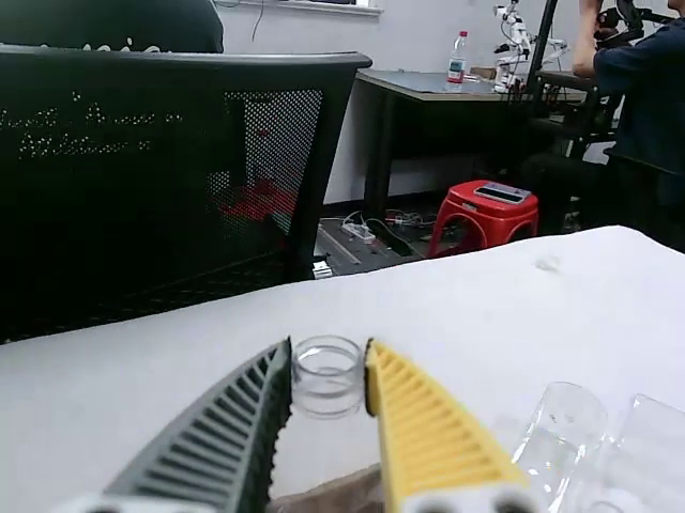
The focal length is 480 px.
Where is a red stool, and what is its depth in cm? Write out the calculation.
Location: (496, 219)
Edge pixels: (435, 222), (536, 204)
Span in pixels = √((536 - 435)² + (222 - 204)²) = 103 px
Actual span ≈ 33.3 cm
Distance from the camera = focal length × actual span / span in pixels = 480 × 33.3 / 103 = 155.2 cm
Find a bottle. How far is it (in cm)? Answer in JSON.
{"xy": [457, 58], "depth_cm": 172.5}
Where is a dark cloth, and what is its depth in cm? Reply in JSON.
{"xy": [645, 72], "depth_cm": 124.6}
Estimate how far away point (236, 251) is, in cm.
59.9
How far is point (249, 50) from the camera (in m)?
1.80
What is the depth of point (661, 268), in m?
0.51
